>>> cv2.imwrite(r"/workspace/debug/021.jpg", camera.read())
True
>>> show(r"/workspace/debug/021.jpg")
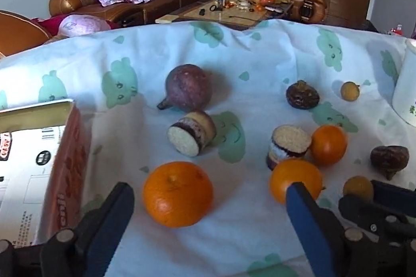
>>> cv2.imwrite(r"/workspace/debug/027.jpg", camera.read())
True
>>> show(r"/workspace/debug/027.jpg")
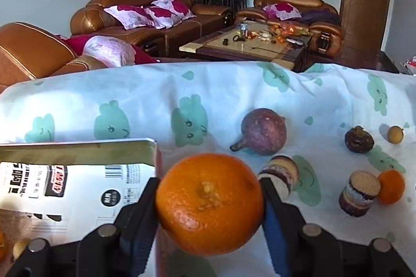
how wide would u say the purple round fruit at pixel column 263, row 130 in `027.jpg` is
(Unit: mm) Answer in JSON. {"estimate_mm": 48}
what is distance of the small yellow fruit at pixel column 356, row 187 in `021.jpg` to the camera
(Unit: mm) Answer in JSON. {"estimate_mm": 152}
